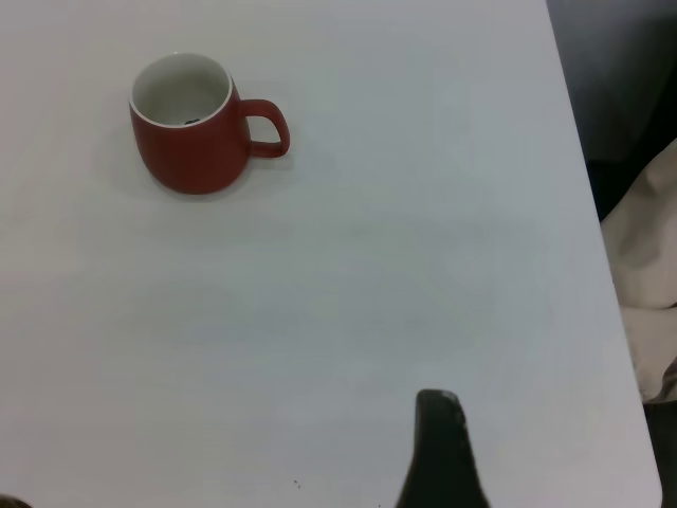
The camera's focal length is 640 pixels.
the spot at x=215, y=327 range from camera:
50.2 cm.
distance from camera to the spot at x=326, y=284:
52.2 cm.
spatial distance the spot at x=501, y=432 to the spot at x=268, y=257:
22.6 cm.
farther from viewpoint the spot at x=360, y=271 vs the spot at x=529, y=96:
The spot at x=529, y=96.
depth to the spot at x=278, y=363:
48.9 cm.
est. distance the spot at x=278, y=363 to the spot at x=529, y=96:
35.6 cm.
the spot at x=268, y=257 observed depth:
53.3 cm.
